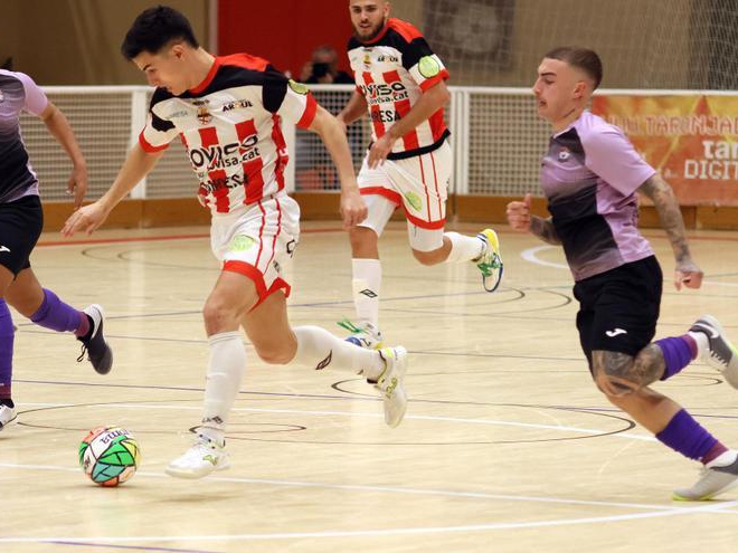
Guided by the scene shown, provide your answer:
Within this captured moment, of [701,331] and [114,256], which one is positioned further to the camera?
[114,256]

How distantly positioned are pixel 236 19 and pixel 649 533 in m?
37.8

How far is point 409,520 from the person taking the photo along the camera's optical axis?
1168 cm

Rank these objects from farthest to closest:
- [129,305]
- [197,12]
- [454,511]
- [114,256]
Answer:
[197,12] > [114,256] > [129,305] > [454,511]

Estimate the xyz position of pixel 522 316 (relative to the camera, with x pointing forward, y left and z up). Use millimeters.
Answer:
(23981, -1061, -278)

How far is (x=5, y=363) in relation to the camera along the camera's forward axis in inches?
606

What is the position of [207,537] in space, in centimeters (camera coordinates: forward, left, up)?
(1101, 51, -83)

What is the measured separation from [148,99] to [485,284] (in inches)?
548

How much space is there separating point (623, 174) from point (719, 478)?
113 centimetres

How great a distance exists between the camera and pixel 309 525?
37.5 ft

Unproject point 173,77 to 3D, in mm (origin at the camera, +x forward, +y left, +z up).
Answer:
(13477, 757, 772)

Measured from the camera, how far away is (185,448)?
14313mm

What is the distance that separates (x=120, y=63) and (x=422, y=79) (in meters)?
28.8

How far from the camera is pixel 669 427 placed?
1232 cm

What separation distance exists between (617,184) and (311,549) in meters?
2.27

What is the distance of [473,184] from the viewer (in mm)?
40327

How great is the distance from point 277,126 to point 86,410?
2667 millimetres

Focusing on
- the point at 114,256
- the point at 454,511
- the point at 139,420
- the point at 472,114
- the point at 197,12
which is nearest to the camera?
the point at 454,511

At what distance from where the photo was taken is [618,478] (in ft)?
43.1

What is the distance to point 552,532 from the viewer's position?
11280 mm

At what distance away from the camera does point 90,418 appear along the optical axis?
623 inches

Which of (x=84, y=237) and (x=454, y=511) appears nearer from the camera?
(x=454, y=511)

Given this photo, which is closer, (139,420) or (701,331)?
(701,331)
